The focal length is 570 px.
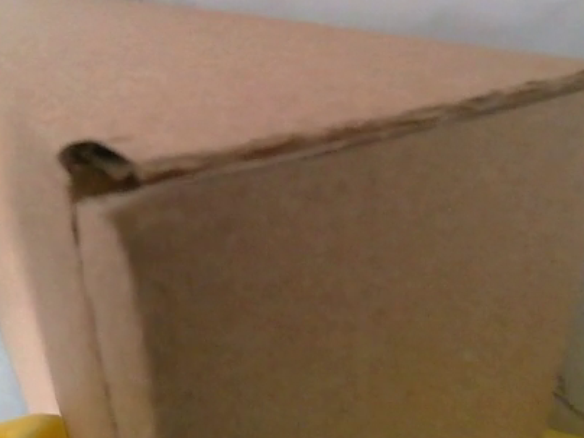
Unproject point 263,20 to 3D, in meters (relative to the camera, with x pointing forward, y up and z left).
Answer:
(0.114, 0.040, 0.006)

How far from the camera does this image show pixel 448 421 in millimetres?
62

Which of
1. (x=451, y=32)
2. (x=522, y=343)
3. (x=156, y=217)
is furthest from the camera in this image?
(x=451, y=32)

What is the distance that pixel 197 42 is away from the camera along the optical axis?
91 mm

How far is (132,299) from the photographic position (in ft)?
0.132

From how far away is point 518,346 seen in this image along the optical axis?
2.53 inches

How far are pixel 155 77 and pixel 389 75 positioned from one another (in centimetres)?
2.7

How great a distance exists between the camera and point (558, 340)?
0.068m

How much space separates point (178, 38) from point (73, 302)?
55 millimetres

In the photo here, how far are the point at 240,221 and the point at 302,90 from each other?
0.068 feet

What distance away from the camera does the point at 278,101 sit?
0.175ft

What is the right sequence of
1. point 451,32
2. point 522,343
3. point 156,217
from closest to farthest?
point 156,217, point 522,343, point 451,32

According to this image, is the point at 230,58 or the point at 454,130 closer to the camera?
the point at 454,130

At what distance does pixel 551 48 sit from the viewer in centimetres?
7.7

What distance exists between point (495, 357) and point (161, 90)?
46 mm

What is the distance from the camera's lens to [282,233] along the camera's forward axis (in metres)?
0.044

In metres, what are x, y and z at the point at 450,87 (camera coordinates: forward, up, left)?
(0.055, 0.012, -0.015)

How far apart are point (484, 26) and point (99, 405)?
7.3 cm

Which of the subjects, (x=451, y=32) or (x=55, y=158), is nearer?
(x=55, y=158)

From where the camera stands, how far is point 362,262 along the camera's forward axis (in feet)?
0.160

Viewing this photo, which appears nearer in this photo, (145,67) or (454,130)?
(454,130)

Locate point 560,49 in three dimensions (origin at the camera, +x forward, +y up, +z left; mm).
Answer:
(76, 22, -35)
